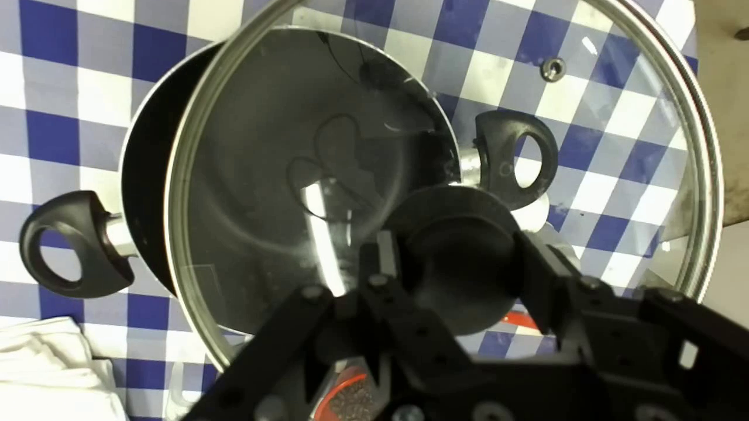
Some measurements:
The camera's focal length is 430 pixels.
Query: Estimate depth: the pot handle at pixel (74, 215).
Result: Approx. 28.9 cm
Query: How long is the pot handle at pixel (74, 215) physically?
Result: Approx. 7.4 cm
